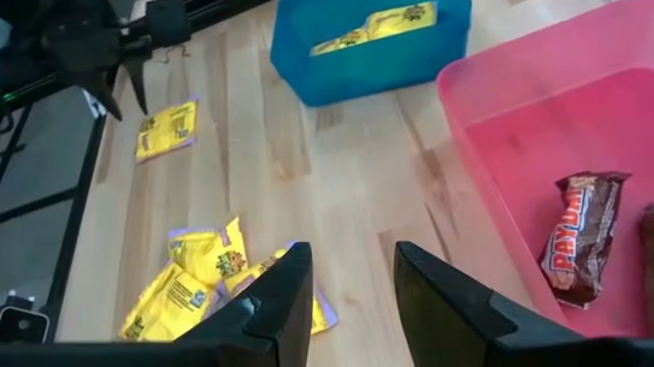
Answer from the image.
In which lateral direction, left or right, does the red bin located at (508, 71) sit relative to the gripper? right
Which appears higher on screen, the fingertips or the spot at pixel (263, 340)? the fingertips
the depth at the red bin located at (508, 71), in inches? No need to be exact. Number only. 12
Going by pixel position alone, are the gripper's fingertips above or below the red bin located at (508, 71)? below
